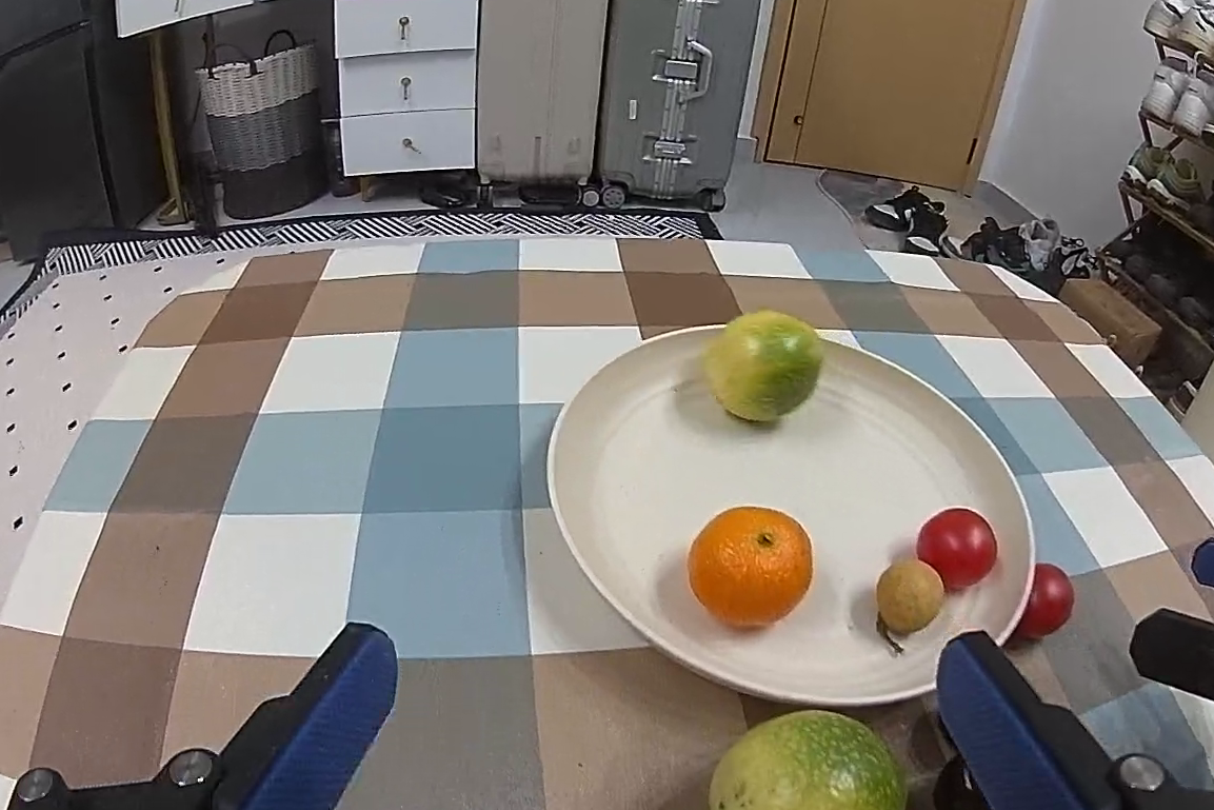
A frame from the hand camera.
If you need the shorter item, which of the longan or the green citrus should you not choose?
A. the green citrus B. the longan
A.
Rebuilding this photo as paper cutout layers, should the green fruit seen at column 807, row 794 be placed in front of the longan?
A. yes B. no
A.
Working up from the photo's lower edge, would the green citrus be met sooner than the green fruit seen at column 807, row 794?
A. yes B. no
B.
Suppose a drawer is sized exactly for the longan. Could the green citrus go in it?
A. yes B. no
B.
After spinning the image a full circle, would the longan lie left or right of centre?
A. left B. right
B.
Suppose the photo is turned upside down. Does the longan end up nearer the top than the green fruit seen at column 807, row 794?
A. no B. yes
A.
